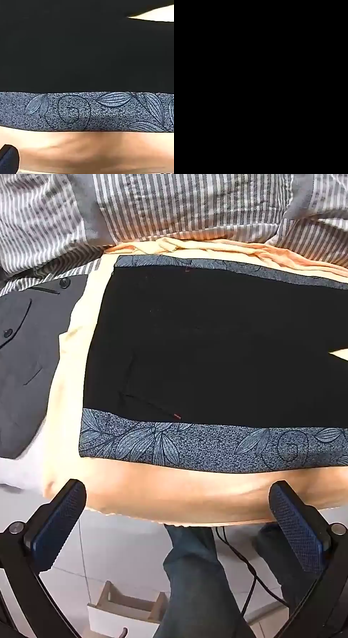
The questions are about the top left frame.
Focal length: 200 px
Depth estimate for the spot at (159, 135), please. No need to be exact. Write numbers in words.
Answer:
Two hundred forty-four millimetres
How much farther from the camera is the spot at (19, 139) than the spot at (144, 148)? No need to be exact. Write numbers in words.
Answer:
Forty millimetres
Can you tell how far the spot at (101, 131) is from the camera? No need to be exact. Write numbers in words.
Answer:
Two hundred sixty-three millimetres
the depth at the spot at (89, 132)? No need to be exact. Write numbers in words.
Answer:
Two hundred sixty-seven millimetres
depth of the spot at (169, 80)
No need to be exact. Write numbers in words.
Answer:
Two hundred forty-six millimetres
Need depth of the spot at (70, 108) from the camera. No need to be exact. Write numbers in words.
Answer:
Two hundred seventy-four millimetres
